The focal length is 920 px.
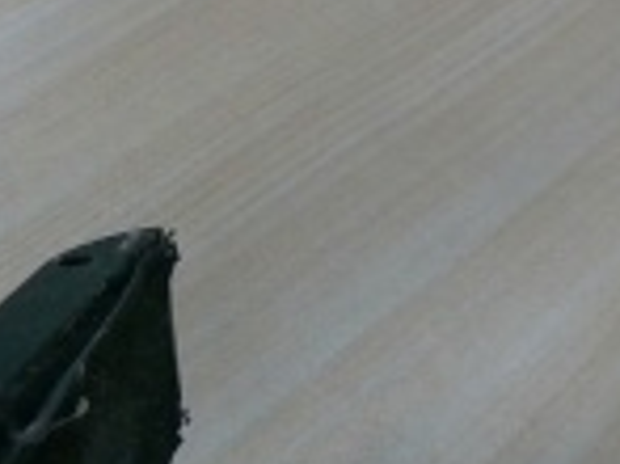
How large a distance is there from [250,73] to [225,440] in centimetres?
7.2

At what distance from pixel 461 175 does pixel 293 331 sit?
0.040m

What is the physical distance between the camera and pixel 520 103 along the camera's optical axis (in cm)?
16.5

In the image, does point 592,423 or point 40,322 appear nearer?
point 40,322

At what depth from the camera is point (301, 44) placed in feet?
0.592

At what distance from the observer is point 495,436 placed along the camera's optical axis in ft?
0.433

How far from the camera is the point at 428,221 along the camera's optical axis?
0.505 feet

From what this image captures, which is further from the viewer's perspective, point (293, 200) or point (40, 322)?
point (293, 200)

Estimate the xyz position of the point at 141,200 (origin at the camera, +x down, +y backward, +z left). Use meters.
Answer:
(-0.006, -0.164, 0.028)

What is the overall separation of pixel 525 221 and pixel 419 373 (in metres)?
0.033

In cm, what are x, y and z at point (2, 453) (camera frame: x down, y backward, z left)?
(1.6, -6.9, 2.1)

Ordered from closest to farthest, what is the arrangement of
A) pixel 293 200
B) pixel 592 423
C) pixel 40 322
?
1. pixel 40 322
2. pixel 592 423
3. pixel 293 200

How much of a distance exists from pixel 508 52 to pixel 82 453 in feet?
0.399

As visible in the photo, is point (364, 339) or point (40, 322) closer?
point (40, 322)

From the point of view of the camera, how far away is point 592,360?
13.6cm

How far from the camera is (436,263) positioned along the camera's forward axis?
149 mm

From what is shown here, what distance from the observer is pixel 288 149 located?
0.545 feet

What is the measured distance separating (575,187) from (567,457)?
1.90 inches

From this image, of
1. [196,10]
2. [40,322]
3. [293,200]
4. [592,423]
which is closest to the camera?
[40,322]

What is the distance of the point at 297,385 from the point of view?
141 millimetres

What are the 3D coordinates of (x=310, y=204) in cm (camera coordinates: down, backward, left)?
(-0.5, -15.9, -0.1)

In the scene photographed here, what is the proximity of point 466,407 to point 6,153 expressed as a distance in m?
0.095

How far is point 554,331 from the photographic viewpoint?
13.9 cm
